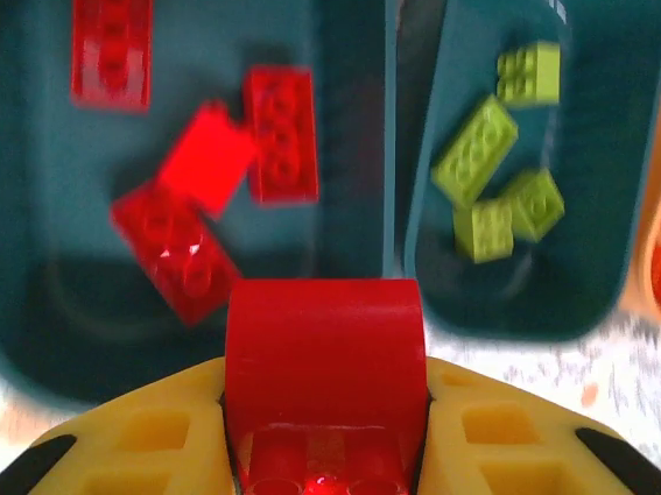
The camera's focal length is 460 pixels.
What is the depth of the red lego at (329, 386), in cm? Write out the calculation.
True span: about 3.1 cm
Edges: (225, 386), (426, 386)
Apparent span = 426 - 225 = 201 px
Distance from the camera = focal length * true span / apparent span = 460 * 3.1 / 201 = 7.1 cm
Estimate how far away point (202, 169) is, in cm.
20.3
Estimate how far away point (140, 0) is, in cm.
20.0
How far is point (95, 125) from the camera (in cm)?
21.3
